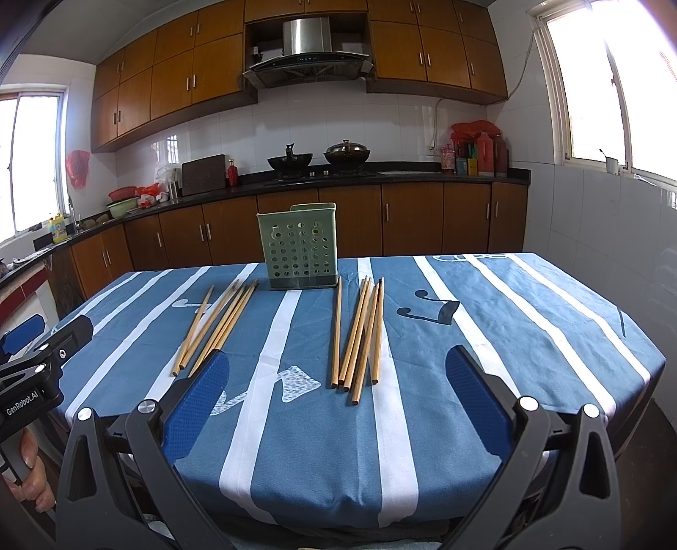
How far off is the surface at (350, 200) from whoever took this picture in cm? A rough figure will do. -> approx. 153 cm
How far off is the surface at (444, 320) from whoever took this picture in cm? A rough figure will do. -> approx. 35 cm
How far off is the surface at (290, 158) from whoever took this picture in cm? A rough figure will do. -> approx. 153 cm
